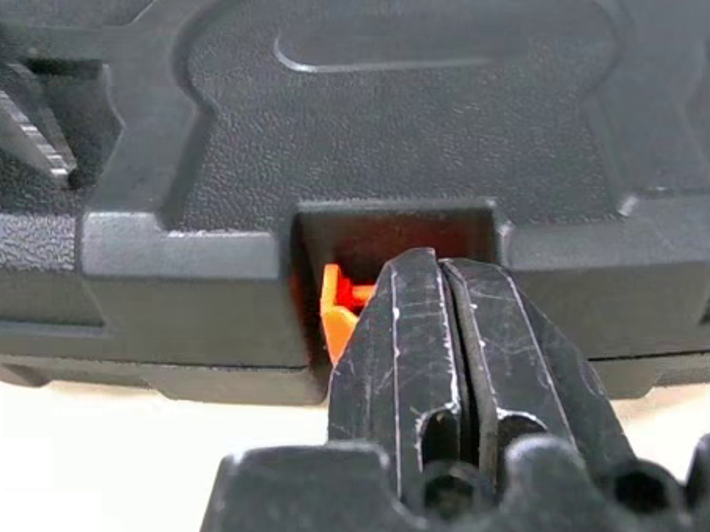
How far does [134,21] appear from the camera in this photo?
0.155m

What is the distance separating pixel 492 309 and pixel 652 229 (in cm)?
4.1

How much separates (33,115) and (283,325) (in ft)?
0.206

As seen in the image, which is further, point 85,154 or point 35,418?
point 35,418

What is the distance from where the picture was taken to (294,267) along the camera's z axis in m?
0.112

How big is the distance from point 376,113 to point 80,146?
0.060 meters

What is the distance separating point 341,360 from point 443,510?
0.021m

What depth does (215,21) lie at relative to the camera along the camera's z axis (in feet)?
0.508

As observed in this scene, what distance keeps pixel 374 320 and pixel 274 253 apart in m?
0.032

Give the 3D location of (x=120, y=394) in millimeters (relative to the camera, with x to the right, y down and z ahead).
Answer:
(-58, 32, 159)

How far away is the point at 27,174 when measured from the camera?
0.124 m

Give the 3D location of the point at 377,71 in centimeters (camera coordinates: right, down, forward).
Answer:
(0.5, -4.3, 13.5)

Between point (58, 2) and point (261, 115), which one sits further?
point (58, 2)

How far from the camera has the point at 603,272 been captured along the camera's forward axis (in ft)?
0.341

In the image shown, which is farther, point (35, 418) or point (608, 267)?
point (35, 418)

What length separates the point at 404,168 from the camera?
115 mm

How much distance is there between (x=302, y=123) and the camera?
0.413ft

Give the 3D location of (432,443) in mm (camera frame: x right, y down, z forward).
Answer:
(8, 18, 62)

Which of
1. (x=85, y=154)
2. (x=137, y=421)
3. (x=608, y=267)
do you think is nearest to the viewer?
(x=608, y=267)

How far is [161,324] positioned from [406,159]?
0.057 meters

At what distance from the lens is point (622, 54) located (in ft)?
0.434

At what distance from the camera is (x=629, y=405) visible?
0.465 feet

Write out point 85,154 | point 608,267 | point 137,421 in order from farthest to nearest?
1. point 137,421
2. point 85,154
3. point 608,267
